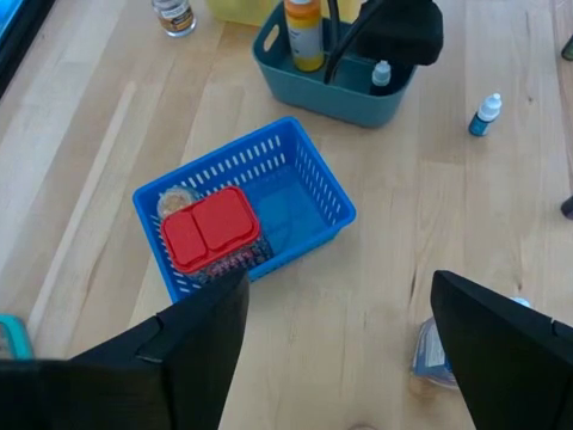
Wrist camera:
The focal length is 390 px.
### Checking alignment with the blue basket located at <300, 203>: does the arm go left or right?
Left for the blue basket located at <300, 203>.

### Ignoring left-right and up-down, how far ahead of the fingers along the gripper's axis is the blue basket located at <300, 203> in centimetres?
About 25.0 cm, forward only.

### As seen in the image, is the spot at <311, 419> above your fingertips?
No.

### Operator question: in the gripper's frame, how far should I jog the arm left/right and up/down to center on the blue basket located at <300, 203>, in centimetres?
You'd move 1.4 cm left and 5.5 cm down.

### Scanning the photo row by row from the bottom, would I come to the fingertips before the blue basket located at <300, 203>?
Yes.

